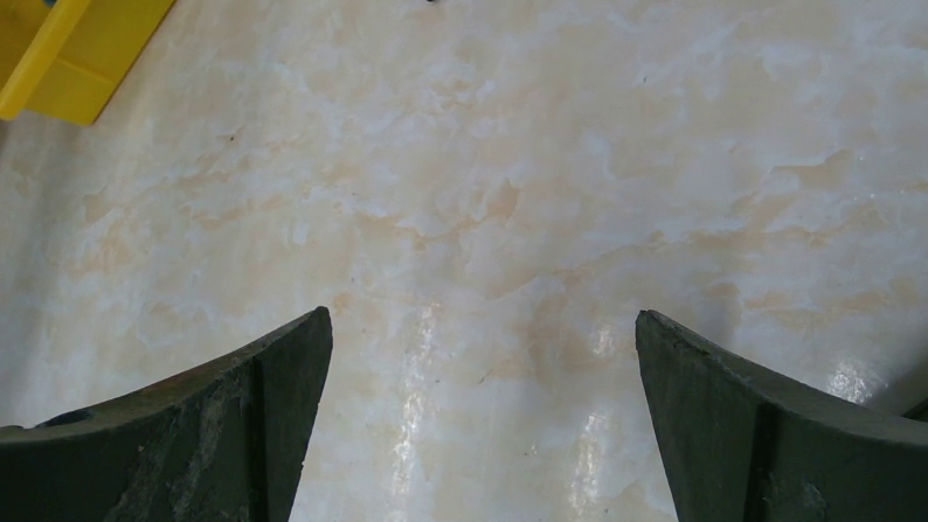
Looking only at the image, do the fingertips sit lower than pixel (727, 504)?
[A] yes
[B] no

B

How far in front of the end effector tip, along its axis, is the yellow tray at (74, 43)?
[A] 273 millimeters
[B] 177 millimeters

A

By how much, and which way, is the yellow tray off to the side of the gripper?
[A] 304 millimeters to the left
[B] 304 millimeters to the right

A

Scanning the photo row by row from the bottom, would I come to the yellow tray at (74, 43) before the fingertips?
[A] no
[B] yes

A

